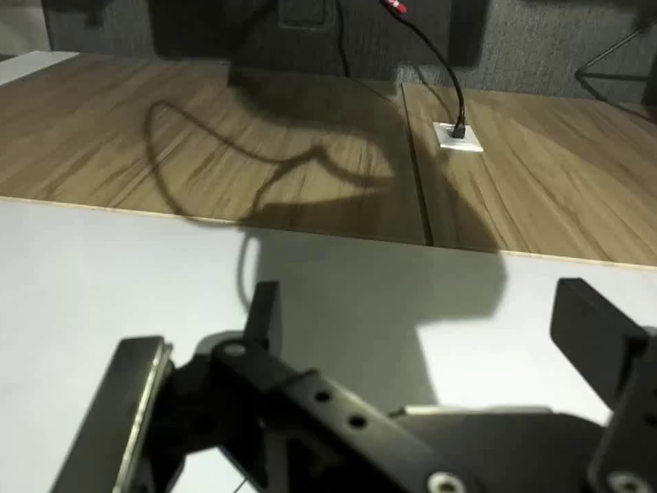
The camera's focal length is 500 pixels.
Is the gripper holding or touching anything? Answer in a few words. No, it looks empty.
Who's closer to the camera, the brown wood-grain panel seen at x=576, y=192 or the point at x=187, y=310? point at x=187, y=310
Work out whether the white square outlet plate seen at x=466, y=144 or the point at x=654, y=279 is the more distant one. white square outlet plate seen at x=466, y=144
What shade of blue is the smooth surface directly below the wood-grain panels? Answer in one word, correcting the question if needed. White
How much greater is the camera distance to the point at x=196, y=255 than to the point at x=258, y=363? [m] Roughly is fine. 0.48
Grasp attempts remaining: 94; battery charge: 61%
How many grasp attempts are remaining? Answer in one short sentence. There are 94 grasp attempts remaining.
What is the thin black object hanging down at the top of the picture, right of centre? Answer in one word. Cable
